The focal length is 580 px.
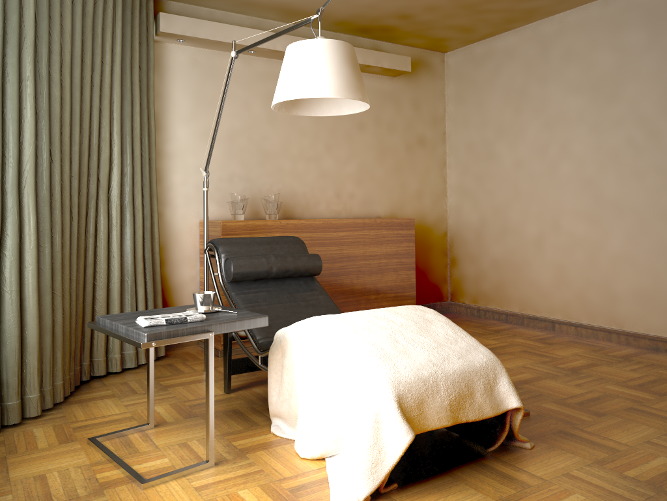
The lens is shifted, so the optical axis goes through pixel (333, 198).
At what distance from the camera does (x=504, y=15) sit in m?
4.52

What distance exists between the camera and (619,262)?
406cm

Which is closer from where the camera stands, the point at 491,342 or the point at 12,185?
the point at 12,185

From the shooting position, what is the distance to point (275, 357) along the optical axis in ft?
8.20

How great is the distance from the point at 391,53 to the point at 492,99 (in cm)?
99

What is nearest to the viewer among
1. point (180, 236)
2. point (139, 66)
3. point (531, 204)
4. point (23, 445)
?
point (23, 445)

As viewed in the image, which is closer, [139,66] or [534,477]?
[534,477]

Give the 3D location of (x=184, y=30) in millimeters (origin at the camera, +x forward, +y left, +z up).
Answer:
(3939, 1019, 1146)

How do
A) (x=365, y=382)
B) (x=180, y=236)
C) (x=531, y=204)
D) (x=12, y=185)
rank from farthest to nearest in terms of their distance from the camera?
(x=531, y=204) > (x=180, y=236) > (x=12, y=185) > (x=365, y=382)

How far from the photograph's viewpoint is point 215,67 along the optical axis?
14.1 ft

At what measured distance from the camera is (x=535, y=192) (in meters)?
4.66

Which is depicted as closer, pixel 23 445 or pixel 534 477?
pixel 534 477

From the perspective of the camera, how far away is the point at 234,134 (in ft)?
14.3

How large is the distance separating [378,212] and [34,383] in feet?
10.1

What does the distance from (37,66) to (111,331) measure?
1411 millimetres

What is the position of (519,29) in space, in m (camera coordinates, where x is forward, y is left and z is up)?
(4.81, -1.55, 1.41)

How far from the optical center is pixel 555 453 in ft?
7.25

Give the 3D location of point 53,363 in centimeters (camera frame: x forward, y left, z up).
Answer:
(282, 137, -81)

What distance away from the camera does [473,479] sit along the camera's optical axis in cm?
199

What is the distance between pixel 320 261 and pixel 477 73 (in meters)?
2.76

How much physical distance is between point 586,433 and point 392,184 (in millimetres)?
3016

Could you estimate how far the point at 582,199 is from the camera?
14.1 feet

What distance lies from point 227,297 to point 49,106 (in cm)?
131
